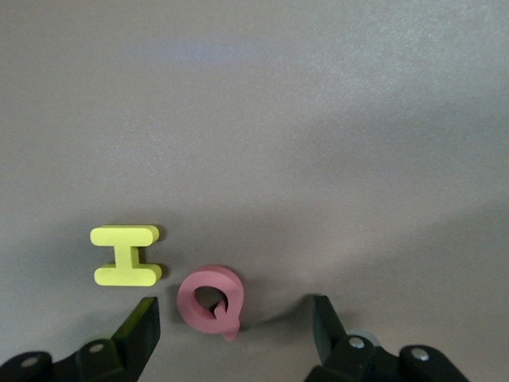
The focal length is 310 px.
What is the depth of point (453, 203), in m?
0.141
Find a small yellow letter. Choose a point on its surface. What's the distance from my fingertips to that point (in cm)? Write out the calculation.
Where the fingertips would meet: pixel (236, 304), depth ≈ 16.4 cm
Small yellow letter: pixel (126, 272), depth ≈ 14.8 cm
Forward = object depth - fingertip depth = 14.8 - 16.4 = -1.6 cm
Right of the fingertips ≈ -5.2 cm
Down from the fingertips ≈ -2.1 cm
Straight-line distance = √(forward² + right² + down²) = √((-1.6)² + (-5.2)² + (-2.1)²) = 5.8 cm
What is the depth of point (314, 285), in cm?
15.1
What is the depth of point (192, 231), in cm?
15.1
